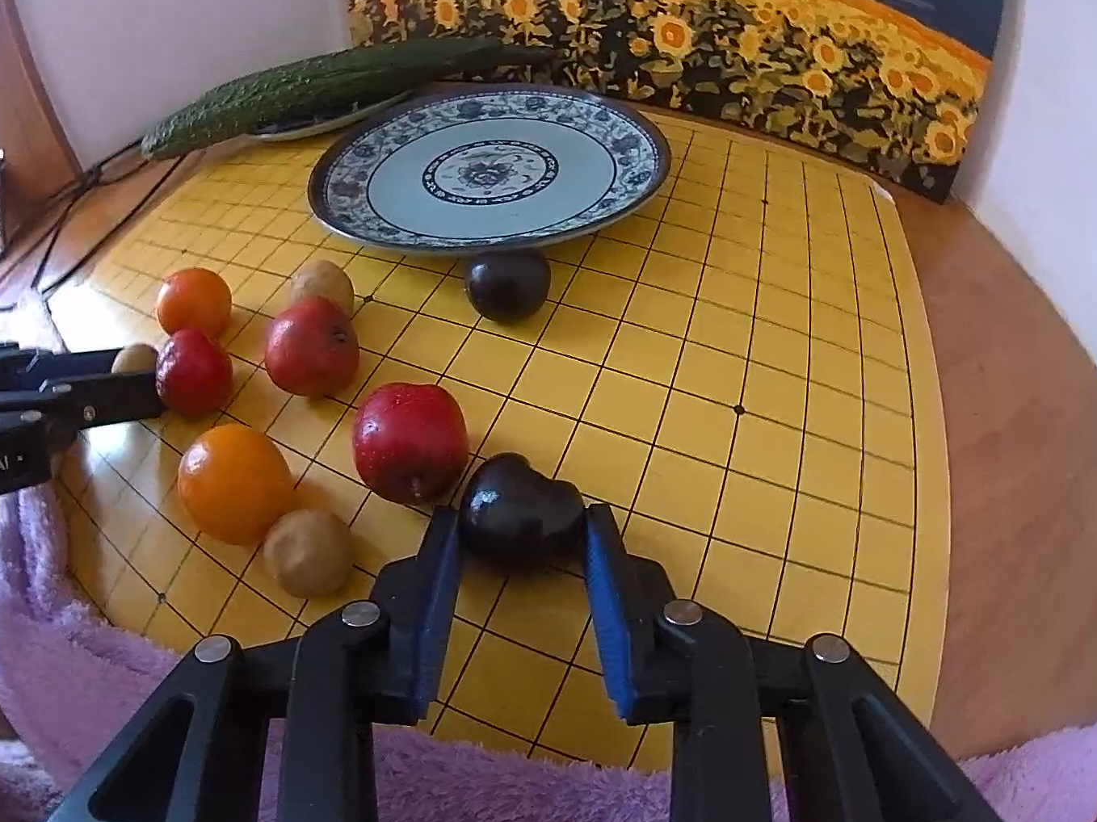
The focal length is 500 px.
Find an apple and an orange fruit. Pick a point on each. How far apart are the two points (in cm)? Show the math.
Apple: pixel (409, 430), depth ≈ 11.7 cm
Orange fruit: pixel (233, 478), depth ≈ 11.2 cm
Difference across the image ≈ 5.0 cm
Depth difference = 11.7 - 11.2 = 0.5 cm
Distance = √(difference across the image² + depth difference²) = √(5.0² + 0.5²) = 5.0 cm
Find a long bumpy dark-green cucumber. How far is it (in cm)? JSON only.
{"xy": [363, 73], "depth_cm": 25.3}
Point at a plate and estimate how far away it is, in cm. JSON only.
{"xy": [493, 168], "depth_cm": 23.1}
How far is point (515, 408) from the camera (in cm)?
15.4
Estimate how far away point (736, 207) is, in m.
0.216
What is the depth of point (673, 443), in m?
0.144
